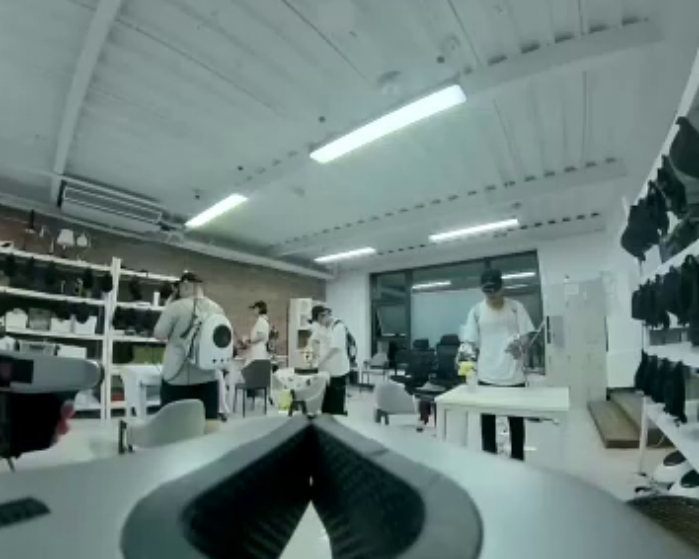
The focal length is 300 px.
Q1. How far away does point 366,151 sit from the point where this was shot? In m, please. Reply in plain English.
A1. In camera coordinates, point 366,151 has a depth of 2.75 m.

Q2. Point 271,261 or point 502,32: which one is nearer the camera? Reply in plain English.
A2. Comparing how far point 271,261 and point 502,32 are from the camera, the nearer is point 502,32.

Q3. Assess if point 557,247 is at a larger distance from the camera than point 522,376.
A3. yep

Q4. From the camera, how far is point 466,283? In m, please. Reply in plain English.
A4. From the look of it, point 466,283 is 5.41 m from the camera.

